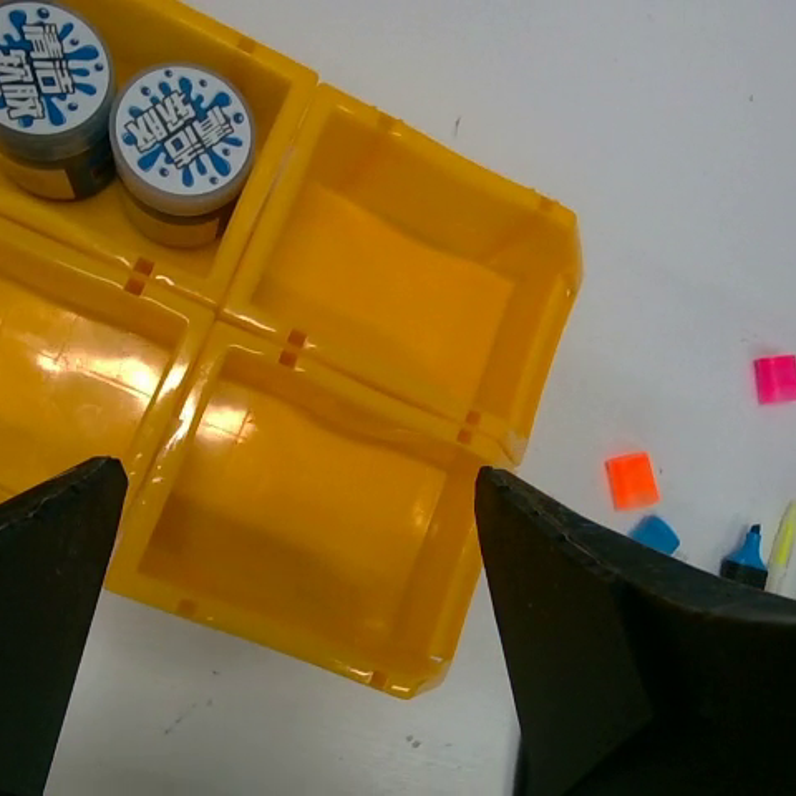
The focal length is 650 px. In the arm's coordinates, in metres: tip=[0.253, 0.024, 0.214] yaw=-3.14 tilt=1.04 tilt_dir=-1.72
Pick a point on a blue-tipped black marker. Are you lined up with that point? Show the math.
Blue-tipped black marker: pixel (743, 567)
Going straight down, the gripper lands at: (219, 485)
Gap right in the image: about 0.323 m
Gap up in the image: about -0.049 m
Image right, in the arm's axes = (cos(yaw), sin(yaw)) = (cos(-3.14), sin(-3.14)) = (-1.000, -0.002)
Image up, in the arm's axes = (-sin(yaw), cos(yaw)) = (0.002, -1.000)
Move = gap right * image right + gap up * image up = 0.323 * (-1.000, -0.002) + (-0.049) * (0.002, -1.000) = (-0.323, 0.048) m
Target = tip + move = (0.253, 0.024) + (-0.323, 0.048) = (-0.070, 0.072) m
Distance to move = sqrt((-0.323)^2 + 0.048^2) = 0.327 m
Lined up (within 0.02 m)? 0.327 >= 0.02, so no
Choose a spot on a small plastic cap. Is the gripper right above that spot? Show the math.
Small plastic cap: pixel (776, 372)
Going straight down, the gripper lands at: (219, 485)
Gap right in the image: about 0.357 m
Gap up in the image: about 0.076 m
Image right, in the arm's axes = (cos(yaw), sin(yaw)) = (cos(-3.14), sin(-3.14)) = (-1.000, -0.002)
Image up, in the arm's axes = (-sin(yaw), cos(yaw)) = (0.002, -1.000)
Move = gap right * image right + gap up * image up = 0.357 * (-1.000, -0.002) + 0.076 * (0.002, -1.000) = (-0.357, -0.077) m
Target = tip + move = (0.253, 0.024) + (-0.357, -0.077) = (-0.104, -0.053) m
Distance to move = sqrt((-0.357)^2 + (-0.077)^2) = 0.365 m
Lined up (within 0.02 m)? 0.365 >= 0.02, so no
